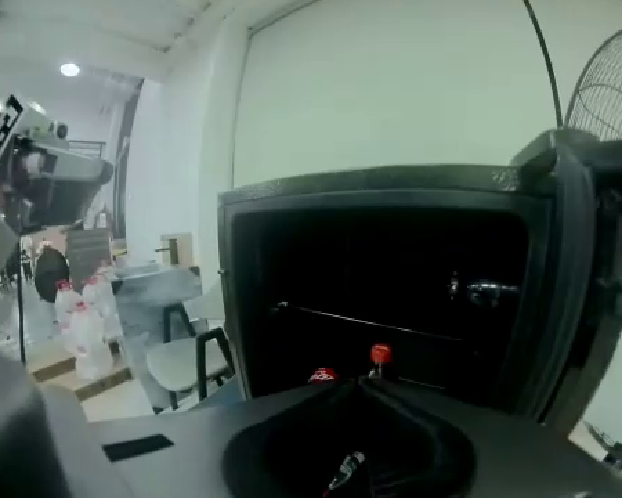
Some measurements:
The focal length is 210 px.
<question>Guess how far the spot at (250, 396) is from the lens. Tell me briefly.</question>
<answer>The spot at (250, 396) appears at a camera distance of 29.1 cm.</answer>
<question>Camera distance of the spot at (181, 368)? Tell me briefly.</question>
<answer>The depth of the spot at (181, 368) is 77.8 cm.</answer>
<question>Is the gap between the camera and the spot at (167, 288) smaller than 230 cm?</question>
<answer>yes</answer>
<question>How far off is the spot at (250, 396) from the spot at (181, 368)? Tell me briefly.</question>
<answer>A string stretched from the spot at (181, 368) to the spot at (250, 396) would measure 72.7 cm.</answer>
